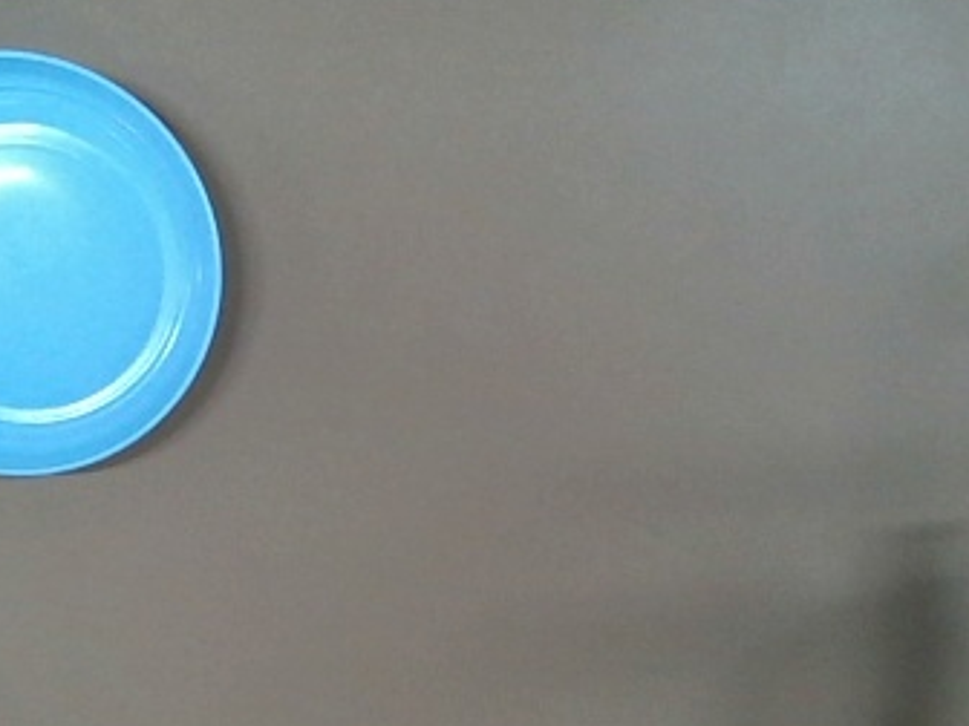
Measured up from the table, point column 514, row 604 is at 0.000 m.
